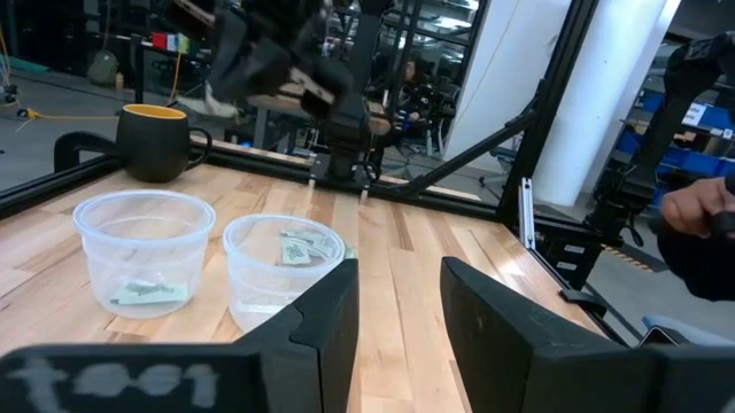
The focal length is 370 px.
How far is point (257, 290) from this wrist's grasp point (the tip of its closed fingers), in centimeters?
21.2

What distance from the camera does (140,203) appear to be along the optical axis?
34.2 centimetres

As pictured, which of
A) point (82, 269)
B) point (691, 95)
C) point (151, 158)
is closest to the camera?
point (82, 269)

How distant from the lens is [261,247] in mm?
353

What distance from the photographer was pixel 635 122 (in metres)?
3.486

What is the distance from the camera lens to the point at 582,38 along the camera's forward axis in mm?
656

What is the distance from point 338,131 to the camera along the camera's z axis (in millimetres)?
690

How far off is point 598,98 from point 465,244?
116.74 inches

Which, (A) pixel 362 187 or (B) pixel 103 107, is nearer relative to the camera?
(A) pixel 362 187

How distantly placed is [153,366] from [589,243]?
0.862 m

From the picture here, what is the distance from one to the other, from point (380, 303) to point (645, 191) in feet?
1.918

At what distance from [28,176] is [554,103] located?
8.970 feet

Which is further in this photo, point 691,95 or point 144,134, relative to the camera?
point 691,95

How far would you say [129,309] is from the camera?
30.5 cm

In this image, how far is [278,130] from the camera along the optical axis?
2.043m

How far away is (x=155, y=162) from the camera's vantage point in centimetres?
54.6

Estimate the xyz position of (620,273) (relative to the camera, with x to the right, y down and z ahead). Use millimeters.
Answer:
(1827, 465, 2685)

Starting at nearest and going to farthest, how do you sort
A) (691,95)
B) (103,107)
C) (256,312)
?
(256,312) → (691,95) → (103,107)

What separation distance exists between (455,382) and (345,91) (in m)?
0.284

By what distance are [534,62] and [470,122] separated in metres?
0.703

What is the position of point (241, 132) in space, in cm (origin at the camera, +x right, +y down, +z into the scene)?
(-90.5, -54.6, 261.6)

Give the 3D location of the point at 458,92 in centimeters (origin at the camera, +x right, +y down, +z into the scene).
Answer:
(78.0, -103.4, 326.3)

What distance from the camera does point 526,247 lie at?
680 millimetres

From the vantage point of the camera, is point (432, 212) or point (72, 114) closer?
point (432, 212)

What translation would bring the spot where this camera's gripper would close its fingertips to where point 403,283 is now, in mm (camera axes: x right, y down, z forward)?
(32, 73, 353)

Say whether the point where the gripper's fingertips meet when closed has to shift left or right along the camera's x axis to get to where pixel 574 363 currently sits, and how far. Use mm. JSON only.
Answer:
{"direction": "right", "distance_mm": 17}

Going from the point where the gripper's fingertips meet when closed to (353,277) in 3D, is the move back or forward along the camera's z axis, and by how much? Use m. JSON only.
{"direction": "back", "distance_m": 0.018}
